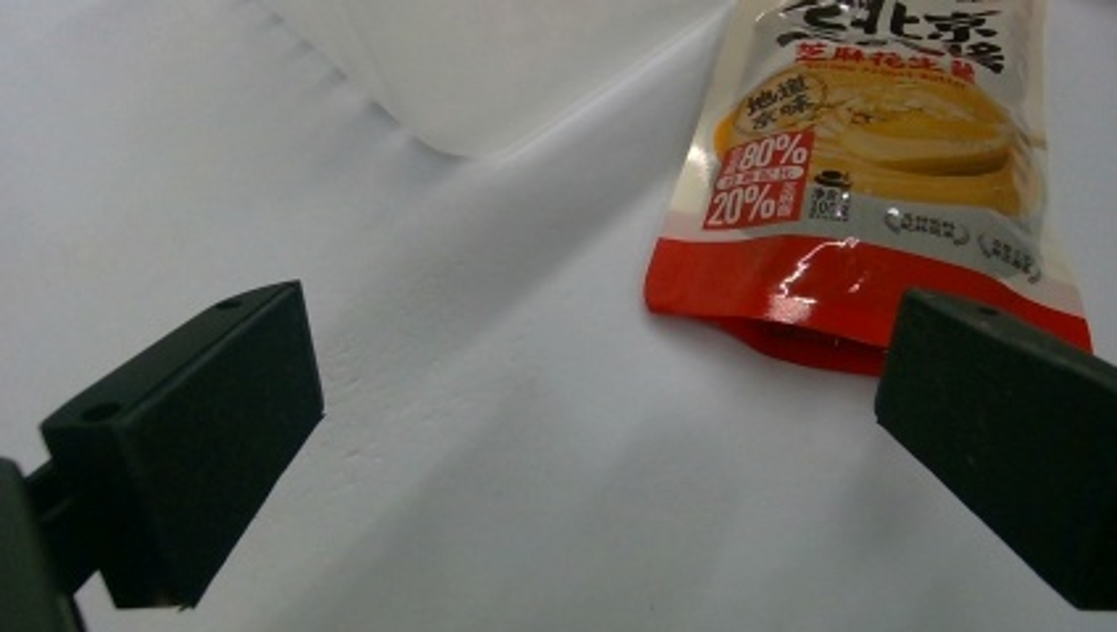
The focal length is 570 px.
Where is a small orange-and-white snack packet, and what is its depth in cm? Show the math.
Pixel: (870, 169)
Edges: (675, 188), (1044, 188)
Size in pixels = 1044 − 675 = 369 px
True size ≈ 9.0 cm
Distance from the camera = focal length × true size ÷ size in pixels = 570 × 9.0 ÷ 369 = 13.9 cm
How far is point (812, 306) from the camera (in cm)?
12.2
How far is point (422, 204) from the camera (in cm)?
16.8
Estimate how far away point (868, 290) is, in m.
0.120
